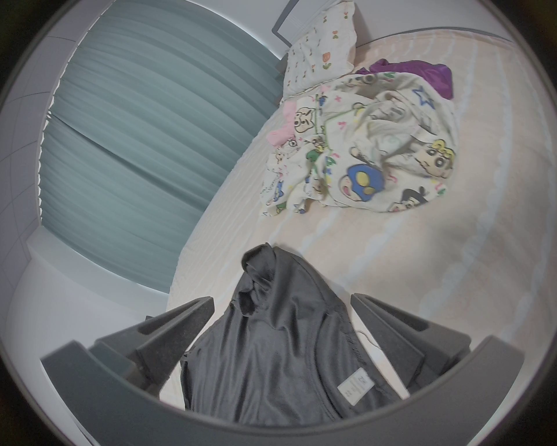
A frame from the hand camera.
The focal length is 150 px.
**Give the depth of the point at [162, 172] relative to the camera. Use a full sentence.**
The camera's distance to the point at [162, 172] comes out to 1168 millimeters.

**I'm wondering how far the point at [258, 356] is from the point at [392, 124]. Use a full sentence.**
The point at [392, 124] and the point at [258, 356] sit about 321 millimeters from each other.

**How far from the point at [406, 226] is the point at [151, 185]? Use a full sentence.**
In the real scene, the point at [151, 185] and the point at [406, 226] are separated by 1776 millimeters, point to point.

